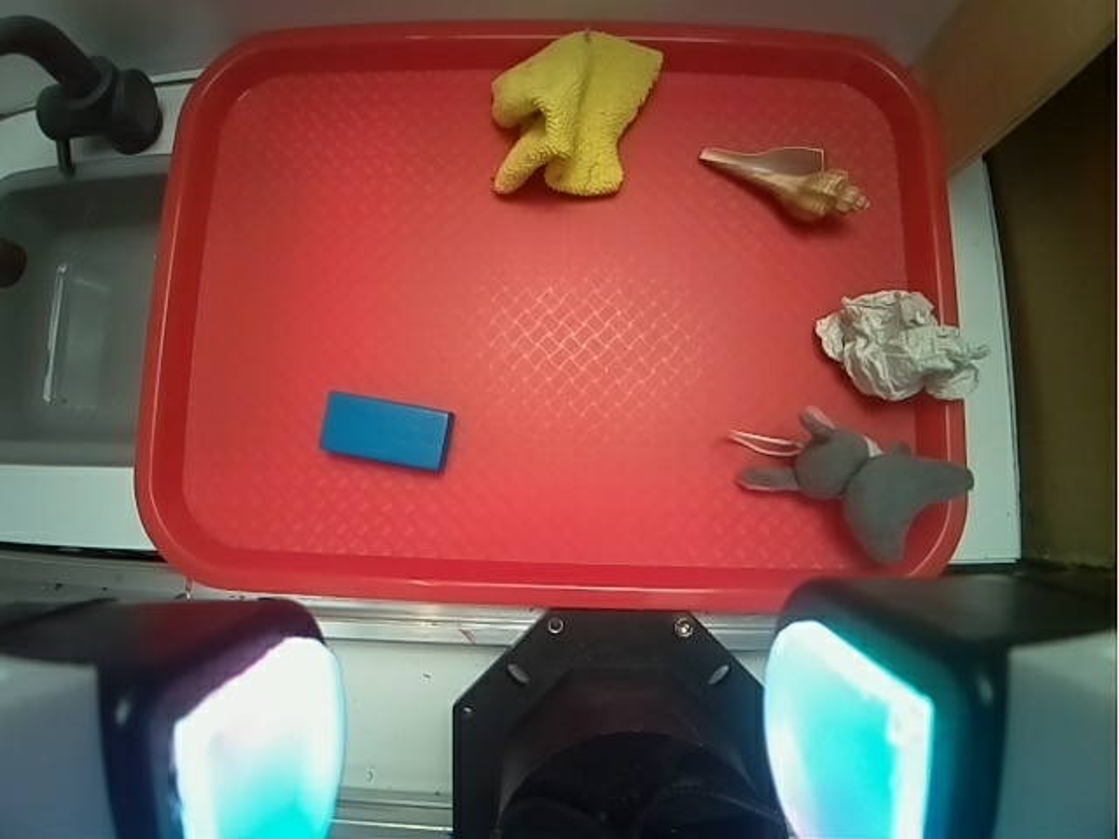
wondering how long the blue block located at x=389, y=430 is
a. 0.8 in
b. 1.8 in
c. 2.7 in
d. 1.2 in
c

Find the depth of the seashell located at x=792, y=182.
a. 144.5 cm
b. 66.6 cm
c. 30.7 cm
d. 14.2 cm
c

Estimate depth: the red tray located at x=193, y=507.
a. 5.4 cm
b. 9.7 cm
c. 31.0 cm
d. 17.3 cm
c

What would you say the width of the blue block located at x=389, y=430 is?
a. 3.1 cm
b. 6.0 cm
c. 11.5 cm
a

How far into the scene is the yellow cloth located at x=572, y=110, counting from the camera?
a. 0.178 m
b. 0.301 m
b

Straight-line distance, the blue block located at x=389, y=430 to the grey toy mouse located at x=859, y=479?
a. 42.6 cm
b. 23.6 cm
b

